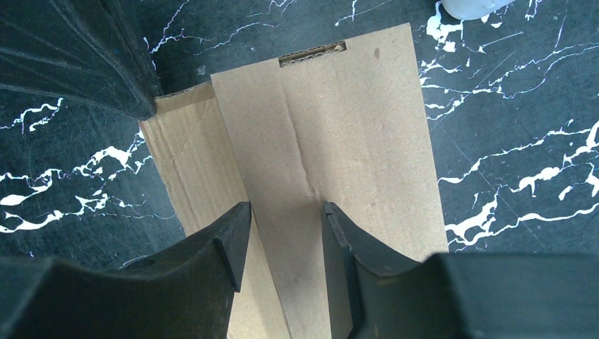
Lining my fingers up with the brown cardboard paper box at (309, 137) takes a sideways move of 1.2 centimetres right.
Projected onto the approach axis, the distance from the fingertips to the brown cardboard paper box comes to 2.0 centimetres.
